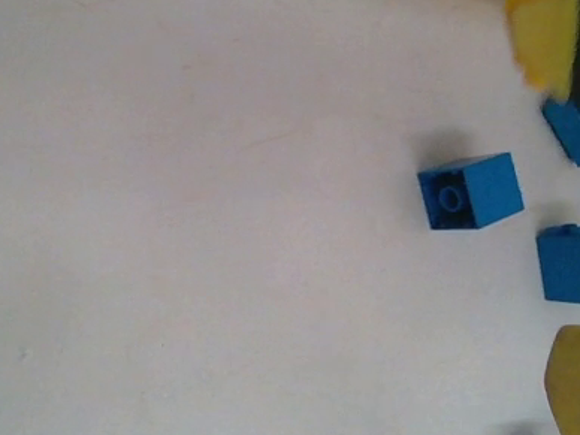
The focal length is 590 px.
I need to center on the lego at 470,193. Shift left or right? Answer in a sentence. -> Relative to the end effector, the lego at 470,193 falls on the right.
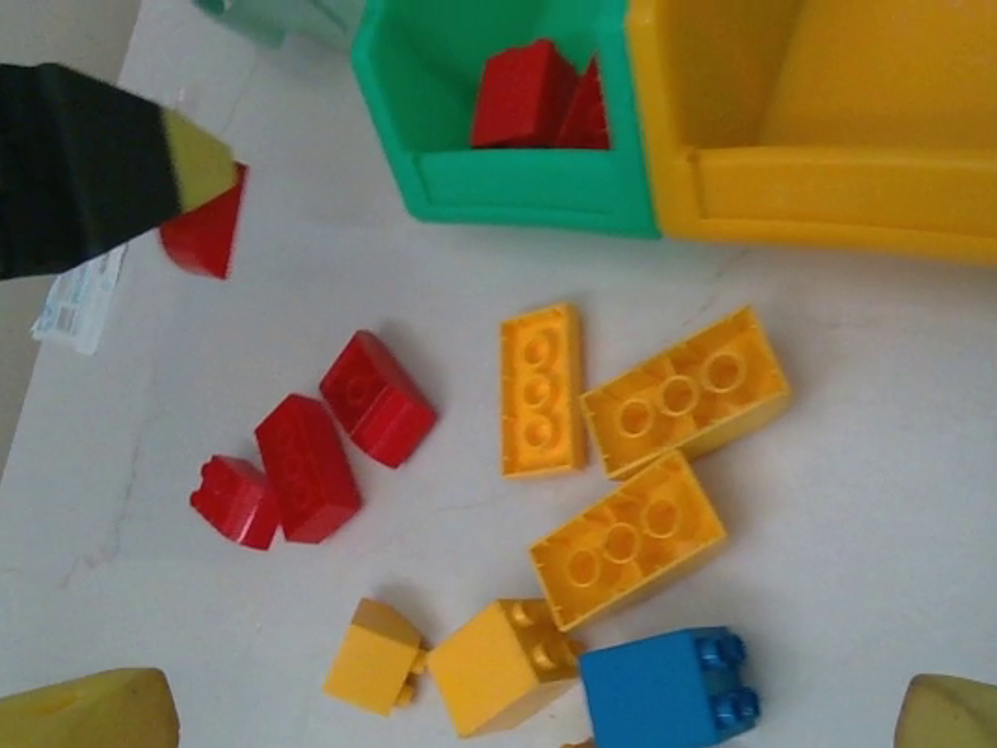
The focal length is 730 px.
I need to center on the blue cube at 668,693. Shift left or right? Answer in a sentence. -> Relative to the end effector, the blue cube at 668,693 falls on the right.
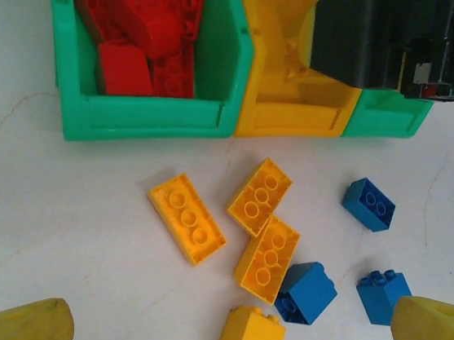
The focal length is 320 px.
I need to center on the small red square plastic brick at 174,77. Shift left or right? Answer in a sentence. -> Relative to the end effector, the small red square plastic brick at 174,77 falls on the left.
